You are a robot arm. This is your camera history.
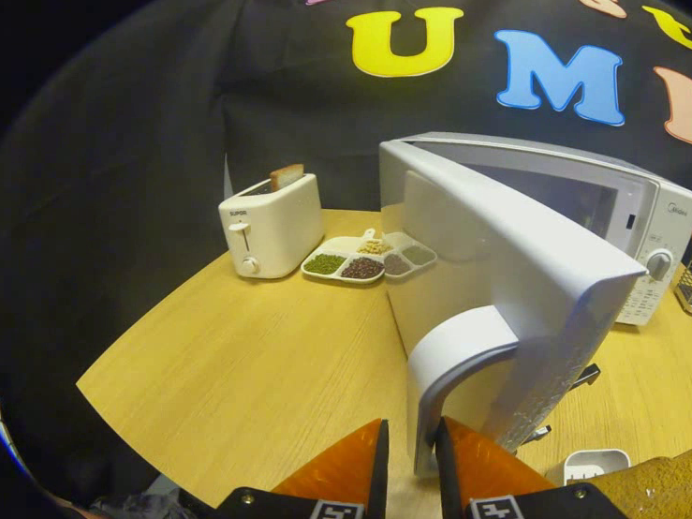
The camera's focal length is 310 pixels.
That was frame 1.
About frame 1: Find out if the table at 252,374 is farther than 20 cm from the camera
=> yes
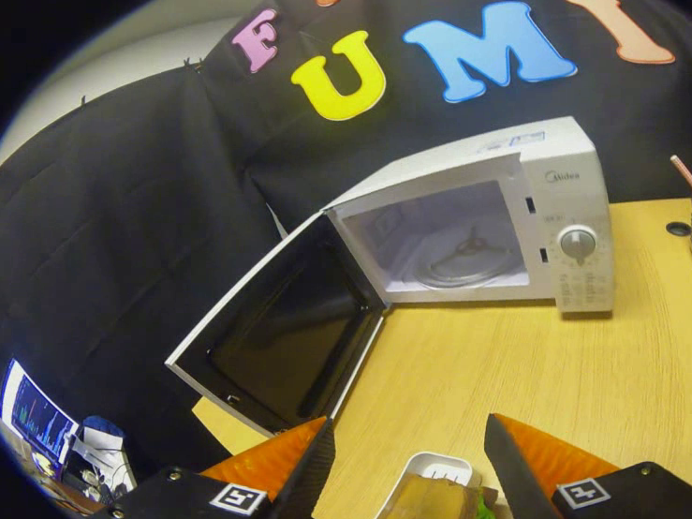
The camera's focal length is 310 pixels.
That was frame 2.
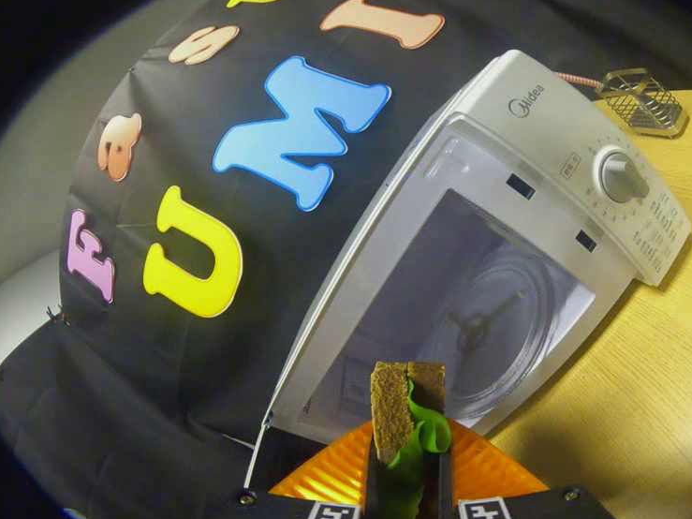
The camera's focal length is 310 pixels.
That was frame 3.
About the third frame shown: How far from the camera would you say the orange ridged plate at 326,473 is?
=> approximately 8.3 cm
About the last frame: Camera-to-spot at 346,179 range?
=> approximately 62.8 cm
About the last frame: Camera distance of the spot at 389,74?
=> approximately 54.3 cm
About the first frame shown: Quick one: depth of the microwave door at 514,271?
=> approximately 9.4 cm
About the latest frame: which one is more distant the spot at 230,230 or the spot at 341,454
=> the spot at 230,230
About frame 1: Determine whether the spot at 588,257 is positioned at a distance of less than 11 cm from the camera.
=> yes
